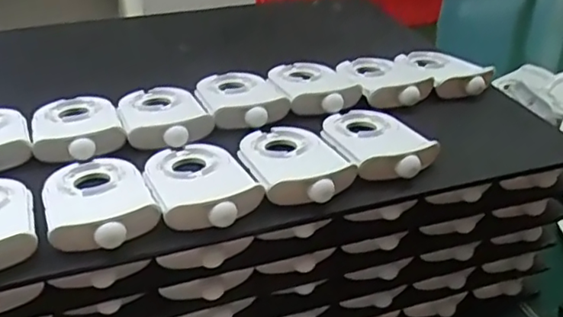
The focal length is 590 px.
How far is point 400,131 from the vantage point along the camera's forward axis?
0.403 m

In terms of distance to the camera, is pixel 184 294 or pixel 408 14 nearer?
pixel 184 294

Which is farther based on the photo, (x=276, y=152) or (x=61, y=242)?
(x=276, y=152)

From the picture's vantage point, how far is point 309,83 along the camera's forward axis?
0.467m

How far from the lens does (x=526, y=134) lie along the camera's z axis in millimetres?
438

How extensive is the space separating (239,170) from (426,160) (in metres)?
0.120

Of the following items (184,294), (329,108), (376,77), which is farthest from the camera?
(376,77)

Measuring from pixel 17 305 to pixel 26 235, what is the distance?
0.041 meters

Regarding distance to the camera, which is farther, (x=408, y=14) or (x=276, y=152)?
(x=408, y=14)

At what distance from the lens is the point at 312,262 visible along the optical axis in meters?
0.367

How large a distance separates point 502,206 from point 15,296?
32.4 cm

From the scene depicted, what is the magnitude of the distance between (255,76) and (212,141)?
0.320 feet

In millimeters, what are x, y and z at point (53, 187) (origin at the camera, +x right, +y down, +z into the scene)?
(-135, 17, 347)

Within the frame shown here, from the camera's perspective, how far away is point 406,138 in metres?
0.392

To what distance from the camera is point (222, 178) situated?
35.3cm

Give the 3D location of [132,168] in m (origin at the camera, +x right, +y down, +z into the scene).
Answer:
(-0.092, 0.006, 0.363)

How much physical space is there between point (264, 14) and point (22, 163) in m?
0.317

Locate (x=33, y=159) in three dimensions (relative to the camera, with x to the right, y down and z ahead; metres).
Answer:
(-0.161, 0.001, 0.379)

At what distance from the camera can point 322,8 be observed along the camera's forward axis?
0.655m

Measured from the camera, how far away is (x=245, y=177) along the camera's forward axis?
35.2 cm

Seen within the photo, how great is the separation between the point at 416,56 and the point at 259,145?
211 millimetres

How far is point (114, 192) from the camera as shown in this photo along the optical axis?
1.118ft

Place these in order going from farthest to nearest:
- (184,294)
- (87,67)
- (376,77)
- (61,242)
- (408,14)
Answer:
(408,14) → (87,67) → (376,77) → (184,294) → (61,242)
